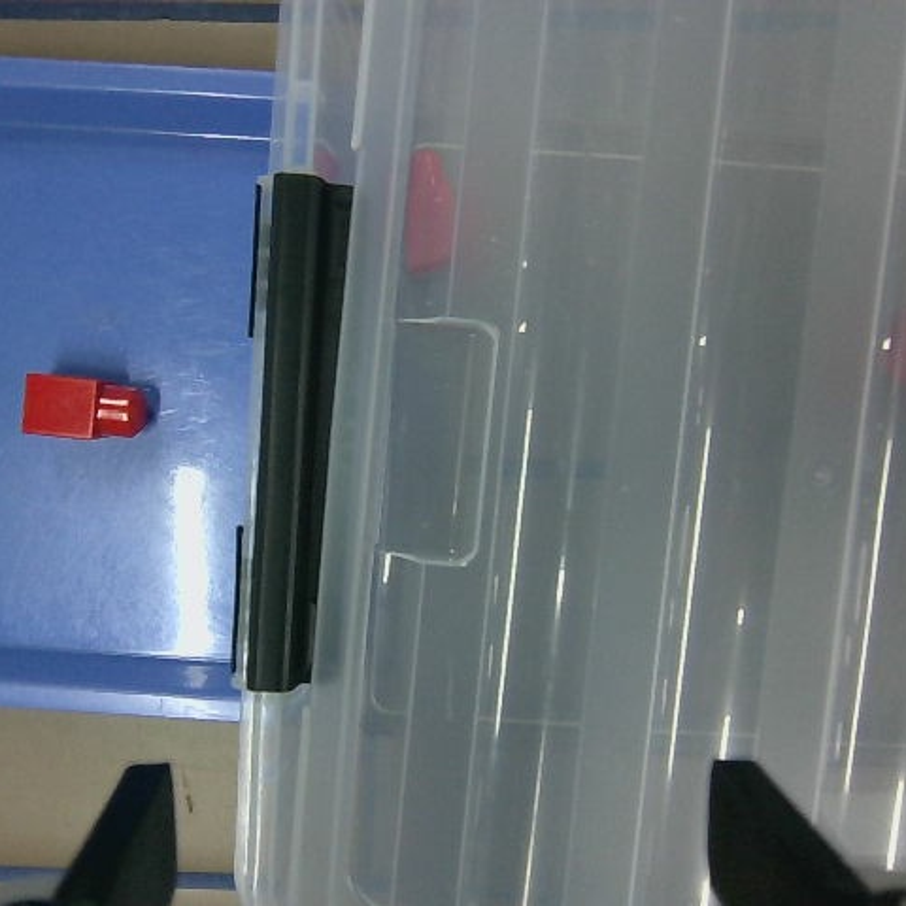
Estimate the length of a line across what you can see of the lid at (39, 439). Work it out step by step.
Actual size: about 33.3 cm
Edges: (25, 705), (60, 62)
Size in pixels = sqrt((60 - 25)^2 + (705 - 62)^2) = 644 px
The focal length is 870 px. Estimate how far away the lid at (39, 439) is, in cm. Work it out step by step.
Depth = focal length * actual size / size in pixels = 870 * 33.3 / 644 = 45.0 cm
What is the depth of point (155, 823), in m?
0.13
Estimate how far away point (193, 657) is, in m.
0.48
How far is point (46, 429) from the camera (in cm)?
44.1
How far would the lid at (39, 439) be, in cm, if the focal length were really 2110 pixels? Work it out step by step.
Depth = focal length * actual size / size in pixels = 2110 * 33.3 / 644 = 109.1 cm
